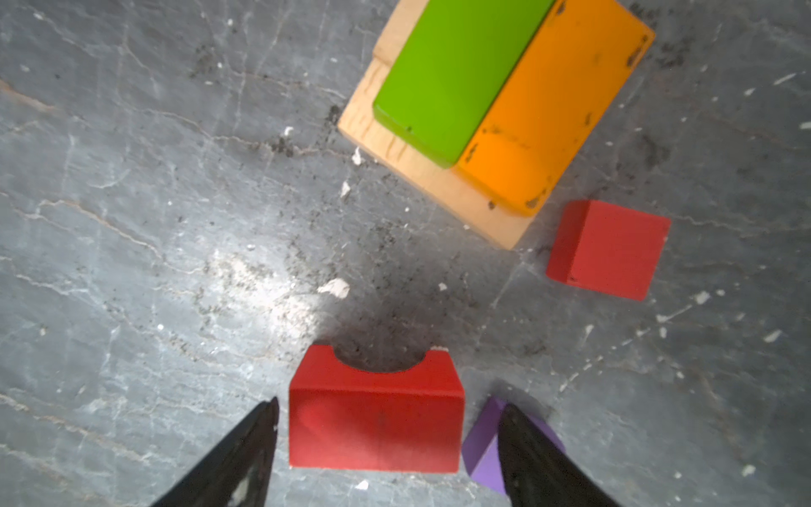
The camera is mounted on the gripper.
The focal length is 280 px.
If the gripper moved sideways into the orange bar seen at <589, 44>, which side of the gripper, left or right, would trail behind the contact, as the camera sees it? Left
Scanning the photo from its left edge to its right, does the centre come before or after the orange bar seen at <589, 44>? Before
